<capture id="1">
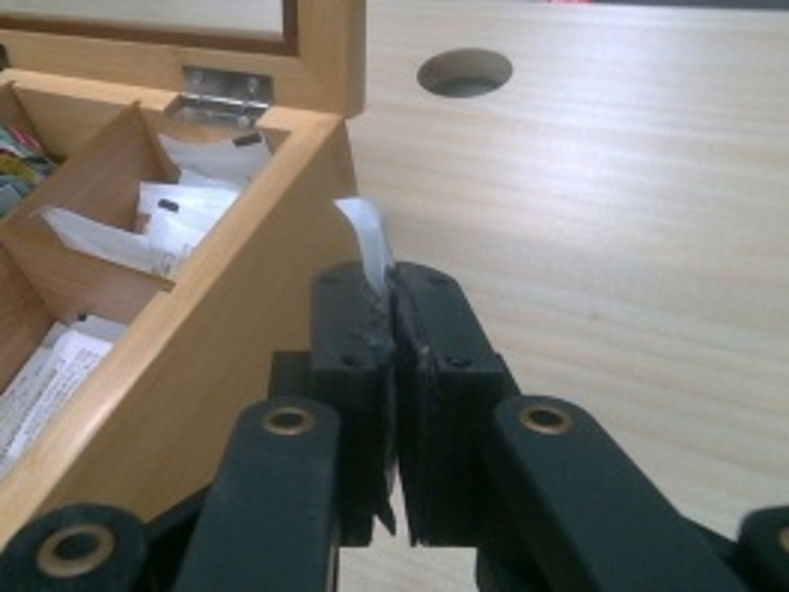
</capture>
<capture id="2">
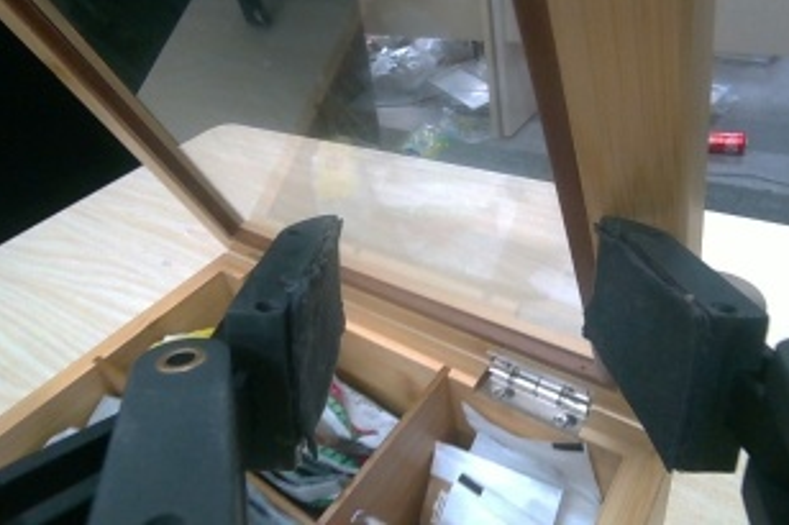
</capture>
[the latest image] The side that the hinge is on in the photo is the right.
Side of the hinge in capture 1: left.
